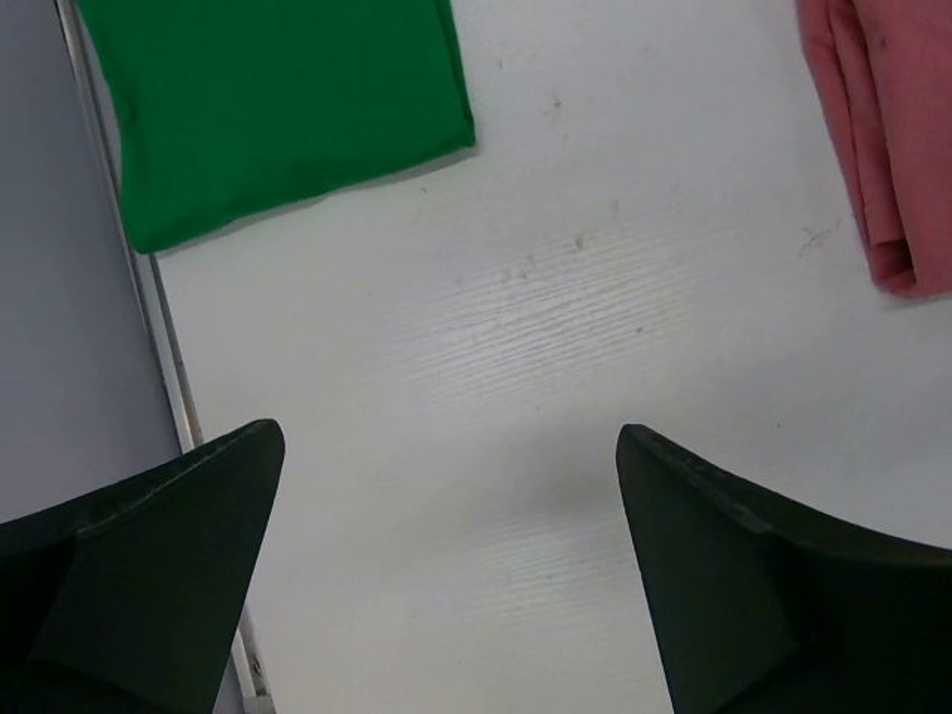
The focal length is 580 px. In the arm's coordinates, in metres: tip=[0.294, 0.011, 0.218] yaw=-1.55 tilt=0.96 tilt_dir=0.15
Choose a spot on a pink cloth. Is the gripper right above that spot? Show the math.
Pink cloth: pixel (878, 52)
Spot straight below the gripper: (522, 415)
Offset right in the picture ≈ 0.182 m
Offset up in the picture ≈ 0.182 m
Picture right, in the arm's axes = (cos(yaw), sin(yaw)) = (cos(-1.55), sin(-1.55)) = (0.021, -1.000)
Picture up, in the arm's axes = (-sin(yaw), cos(yaw)) = (1.000, 0.021)
Move = offset right · picture right + offset up · picture up = 0.182 · (0.021, -1.000) + 0.182 · (1.000, 0.021) = (0.186, -0.178) m
Goal = tip + move = (0.294, 0.011) + (0.186, -0.178) = (0.480, -0.167) m
Distance to move = √(0.186² + (-0.178)²) = 0.257 m
Lined up (within 0.02 m)? 0.257 ≥ 0.02, so no
